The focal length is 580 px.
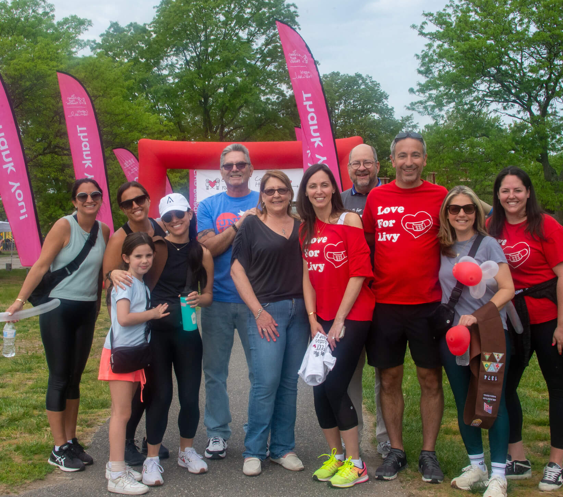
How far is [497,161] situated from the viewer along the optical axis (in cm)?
2503

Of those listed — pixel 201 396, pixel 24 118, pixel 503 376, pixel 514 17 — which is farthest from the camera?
pixel 514 17

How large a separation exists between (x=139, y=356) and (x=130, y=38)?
1360 inches

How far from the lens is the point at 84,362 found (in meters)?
3.96

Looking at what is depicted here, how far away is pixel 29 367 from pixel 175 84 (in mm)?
28555

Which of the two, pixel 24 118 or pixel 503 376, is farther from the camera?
pixel 24 118

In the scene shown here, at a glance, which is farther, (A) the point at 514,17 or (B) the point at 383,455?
(A) the point at 514,17

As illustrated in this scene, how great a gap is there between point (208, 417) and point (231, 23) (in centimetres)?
3354

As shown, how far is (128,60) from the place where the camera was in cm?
3377

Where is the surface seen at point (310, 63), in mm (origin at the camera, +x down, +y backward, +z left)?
(-2855, -9060, -452)

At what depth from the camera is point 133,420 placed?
3.98 meters

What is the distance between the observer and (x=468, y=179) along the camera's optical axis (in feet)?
88.3

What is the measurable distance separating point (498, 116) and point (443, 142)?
2.99 m

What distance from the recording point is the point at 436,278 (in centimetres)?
370

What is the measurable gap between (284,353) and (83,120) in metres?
9.35

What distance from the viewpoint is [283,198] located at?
150 inches

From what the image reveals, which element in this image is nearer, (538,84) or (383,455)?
(383,455)

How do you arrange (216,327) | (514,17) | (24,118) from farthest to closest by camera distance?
(514,17)
(24,118)
(216,327)

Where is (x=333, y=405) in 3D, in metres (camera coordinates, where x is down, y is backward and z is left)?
(1.00, -3.68, -0.33)

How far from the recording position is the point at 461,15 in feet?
88.1

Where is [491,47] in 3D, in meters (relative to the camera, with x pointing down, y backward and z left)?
(-8.75, -25.79, -9.16)

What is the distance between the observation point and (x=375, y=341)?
380 cm

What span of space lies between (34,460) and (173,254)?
1.73 meters
